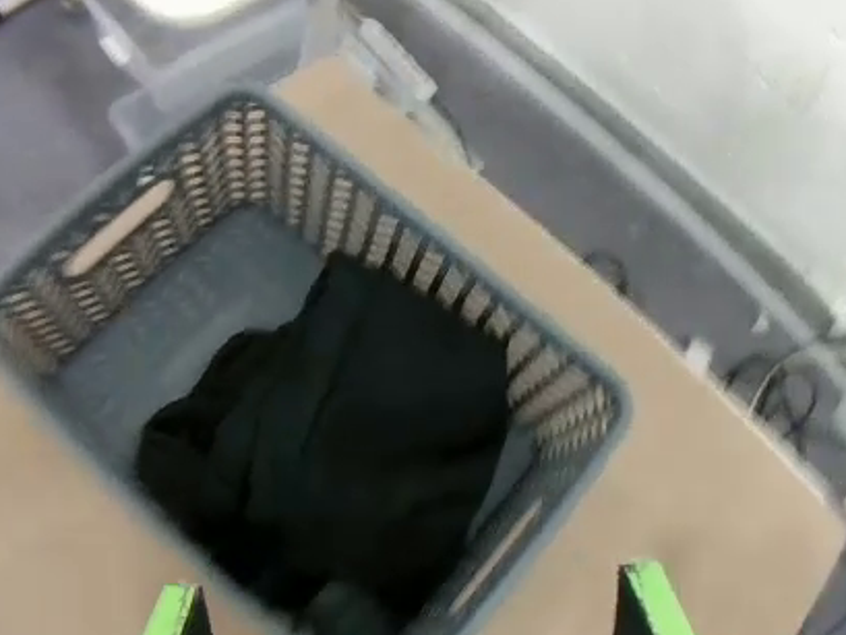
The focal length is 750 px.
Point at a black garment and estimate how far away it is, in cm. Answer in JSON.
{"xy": [338, 445], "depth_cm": 35.8}
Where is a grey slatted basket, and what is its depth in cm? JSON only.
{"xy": [565, 398], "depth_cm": 44.0}
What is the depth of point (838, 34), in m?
1.120
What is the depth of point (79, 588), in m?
0.428
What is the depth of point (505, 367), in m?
0.416
